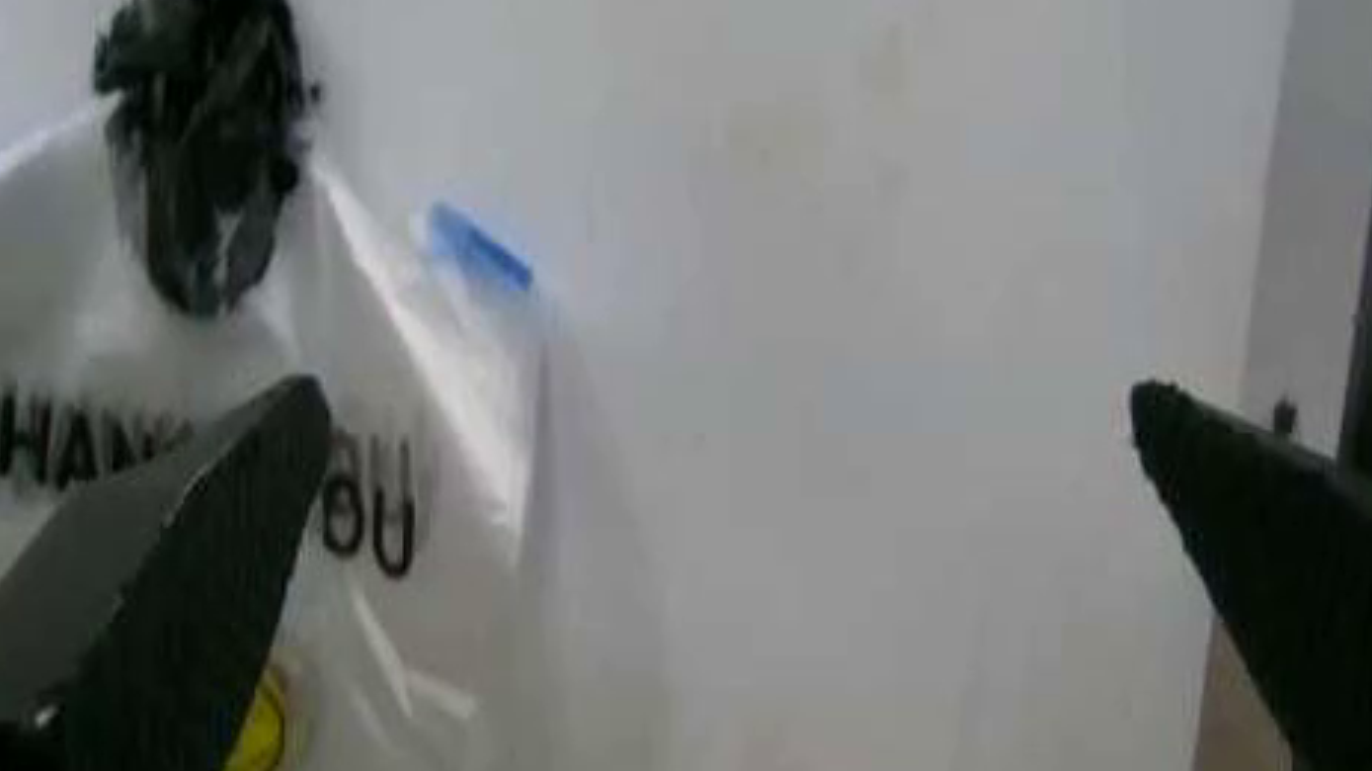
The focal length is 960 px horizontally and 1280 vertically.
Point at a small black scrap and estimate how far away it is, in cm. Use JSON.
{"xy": [202, 60], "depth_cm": 42.0}
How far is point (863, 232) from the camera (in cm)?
46.9
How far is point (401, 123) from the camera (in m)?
0.461
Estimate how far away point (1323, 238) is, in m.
0.746
